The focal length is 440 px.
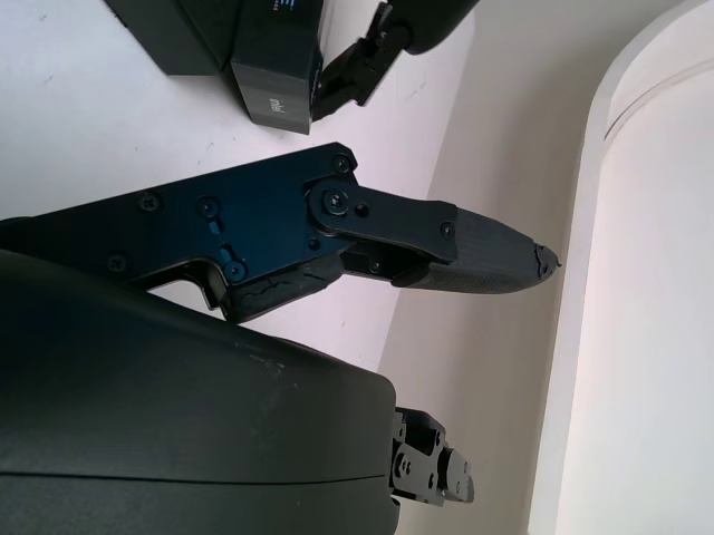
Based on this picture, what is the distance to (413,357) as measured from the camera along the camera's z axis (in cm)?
74.5

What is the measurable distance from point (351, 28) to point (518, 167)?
532 mm

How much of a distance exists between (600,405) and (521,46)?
2.315ft

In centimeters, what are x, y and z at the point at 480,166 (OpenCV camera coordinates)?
(22.1, -19.9, 85.2)

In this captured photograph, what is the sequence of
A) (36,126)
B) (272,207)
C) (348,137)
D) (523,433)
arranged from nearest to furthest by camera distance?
(272,207) < (36,126) < (348,137) < (523,433)

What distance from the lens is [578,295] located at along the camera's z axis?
0.66 m

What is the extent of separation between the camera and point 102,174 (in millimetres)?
206

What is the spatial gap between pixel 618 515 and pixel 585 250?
38.8 centimetres

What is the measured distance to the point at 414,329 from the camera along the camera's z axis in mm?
754

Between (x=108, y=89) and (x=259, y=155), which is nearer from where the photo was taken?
(x=108, y=89)

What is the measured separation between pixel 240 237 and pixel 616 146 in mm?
934

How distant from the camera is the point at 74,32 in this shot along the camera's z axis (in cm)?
17.8

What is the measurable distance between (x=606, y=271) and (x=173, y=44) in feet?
2.47

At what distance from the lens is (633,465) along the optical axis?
0.64 meters

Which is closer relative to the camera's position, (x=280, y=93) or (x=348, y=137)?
(x=280, y=93)

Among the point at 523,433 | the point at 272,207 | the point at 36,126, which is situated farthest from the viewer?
the point at 523,433

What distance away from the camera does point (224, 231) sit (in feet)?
0.26

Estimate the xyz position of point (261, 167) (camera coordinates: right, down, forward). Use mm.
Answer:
(-21, -20, 87)

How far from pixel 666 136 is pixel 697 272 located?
0.28 m

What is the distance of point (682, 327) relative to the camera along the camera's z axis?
0.68m

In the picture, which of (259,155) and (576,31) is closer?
(259,155)

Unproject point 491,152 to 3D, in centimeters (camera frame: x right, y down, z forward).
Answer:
(24.3, -22.7, 85.2)

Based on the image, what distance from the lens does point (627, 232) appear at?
2.505 feet
